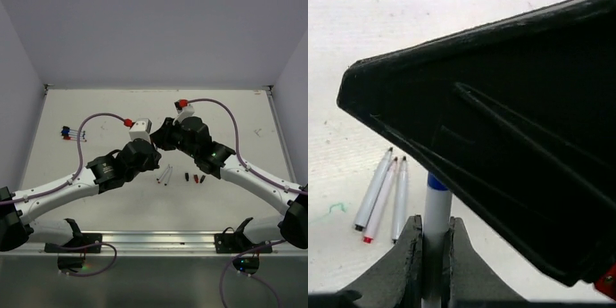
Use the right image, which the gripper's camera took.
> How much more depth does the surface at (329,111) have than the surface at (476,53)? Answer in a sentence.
The offset in depth of the surface at (329,111) relative to the surface at (476,53) is 25.7 cm.
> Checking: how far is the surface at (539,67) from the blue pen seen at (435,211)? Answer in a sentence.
The blue pen seen at (435,211) lies at a distance from the surface at (539,67) of about 6.1 cm.
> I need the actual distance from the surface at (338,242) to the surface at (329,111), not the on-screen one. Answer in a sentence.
The 3D distance between the surface at (338,242) and the surface at (329,111) comes to 12.4 cm.
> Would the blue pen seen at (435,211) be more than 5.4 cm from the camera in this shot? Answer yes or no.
Yes.
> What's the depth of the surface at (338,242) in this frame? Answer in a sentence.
The image puts the surface at (338,242) at a depth of 31.4 cm.
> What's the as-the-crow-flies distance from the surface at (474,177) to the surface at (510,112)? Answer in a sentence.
The estimated distance from the surface at (510,112) to the surface at (474,177) is 1.9 cm.
